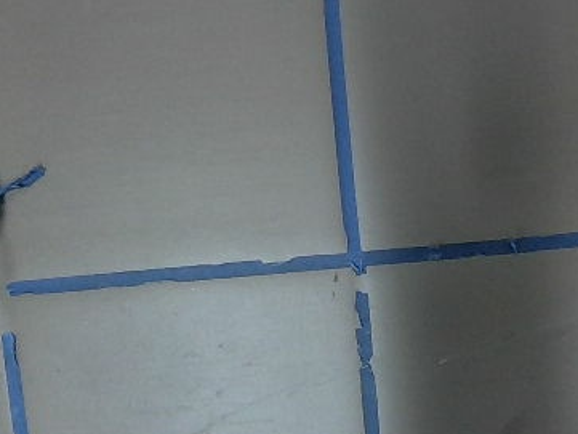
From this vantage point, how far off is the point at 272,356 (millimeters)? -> 504
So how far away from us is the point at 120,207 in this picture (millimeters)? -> 507
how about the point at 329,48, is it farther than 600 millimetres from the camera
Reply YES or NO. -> NO
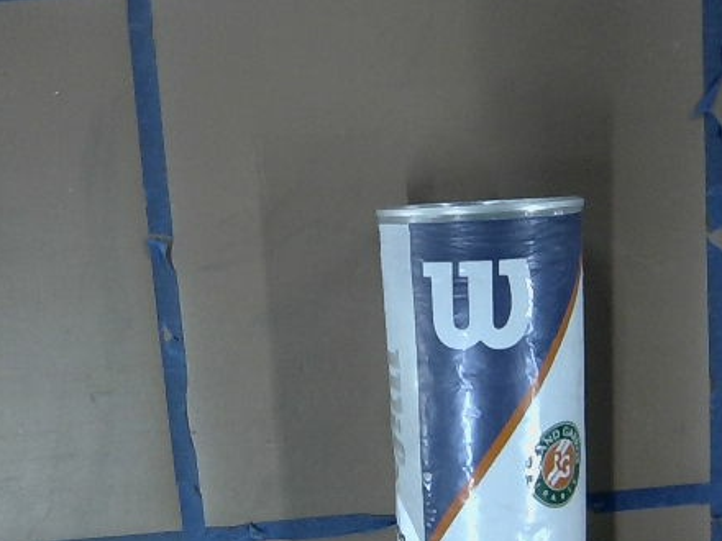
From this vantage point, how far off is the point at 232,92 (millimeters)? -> 314
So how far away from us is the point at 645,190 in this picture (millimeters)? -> 329
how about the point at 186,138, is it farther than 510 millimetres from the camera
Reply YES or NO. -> NO
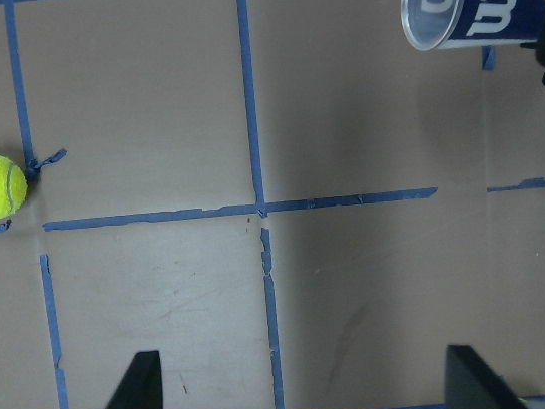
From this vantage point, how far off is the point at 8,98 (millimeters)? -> 478
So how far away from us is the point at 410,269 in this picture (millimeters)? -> 501
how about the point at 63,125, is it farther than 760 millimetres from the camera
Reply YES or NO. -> NO
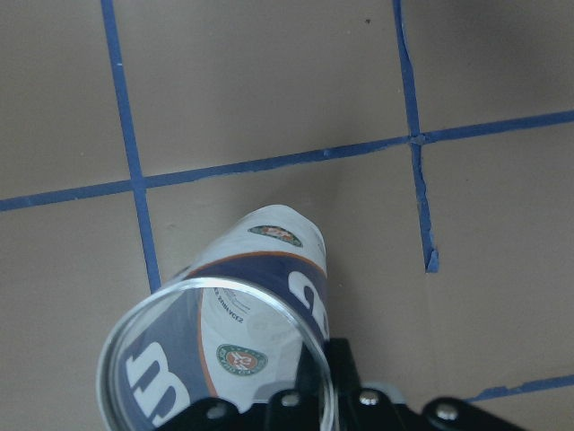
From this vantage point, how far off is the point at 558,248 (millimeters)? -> 372
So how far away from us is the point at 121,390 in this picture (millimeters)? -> 163
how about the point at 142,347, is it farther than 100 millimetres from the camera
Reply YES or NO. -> YES
